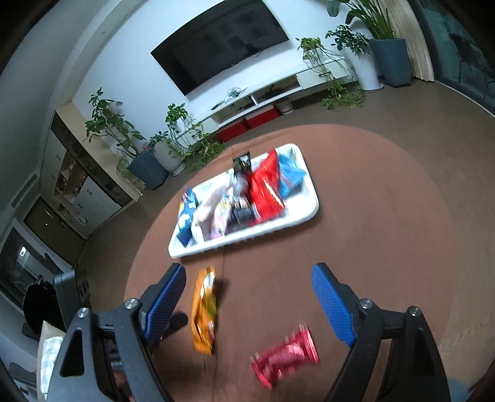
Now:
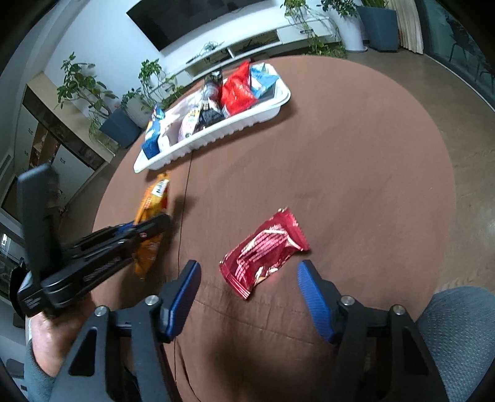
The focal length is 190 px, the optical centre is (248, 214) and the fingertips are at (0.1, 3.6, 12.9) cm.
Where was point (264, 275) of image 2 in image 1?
[284, 375]
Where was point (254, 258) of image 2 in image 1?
[277, 365]
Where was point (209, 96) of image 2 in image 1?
[239, 191]
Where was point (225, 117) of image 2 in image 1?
[256, 218]
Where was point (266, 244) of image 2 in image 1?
[287, 358]
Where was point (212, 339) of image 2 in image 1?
out of view
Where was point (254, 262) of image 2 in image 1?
[277, 367]
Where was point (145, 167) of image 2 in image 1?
[180, 254]
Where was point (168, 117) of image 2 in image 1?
[201, 210]
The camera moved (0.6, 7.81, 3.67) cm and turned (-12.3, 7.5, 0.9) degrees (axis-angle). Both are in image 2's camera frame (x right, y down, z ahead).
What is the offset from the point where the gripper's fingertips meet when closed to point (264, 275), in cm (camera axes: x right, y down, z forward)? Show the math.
In image 1: (284, 375)
Lens distortion: too large to triangulate
Depth by eye ≈ 12.6 cm
Right of the camera ≈ 1.1 cm
Down from the camera ≈ 4.2 cm
From the fingertips = (right, down, depth) - fingertips = (1.1, 4.2, 12.6) - (0.1, 3.6, 12.9) = (1.0, 0.6, -0.3) cm
Between the fingers? yes
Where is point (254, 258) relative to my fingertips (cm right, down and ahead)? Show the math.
In image 1: (277, 365)
Lens distortion: too large to triangulate
Depth by eye ≈ 12.5 cm
Right of the camera = (x - centre x) × depth / focal length = (254 - 248) × 12.5 / 190 = 0.4 cm
Down from the camera = (y - centre y) × depth / focal length = (258 - 214) × 12.5 / 190 = 2.9 cm
From the fingertips = (right, down, depth) - fingertips = (0.4, 2.9, 12.5) - (0.1, 3.6, 12.9) = (0.3, -0.7, -0.4) cm
Between the fingers? yes
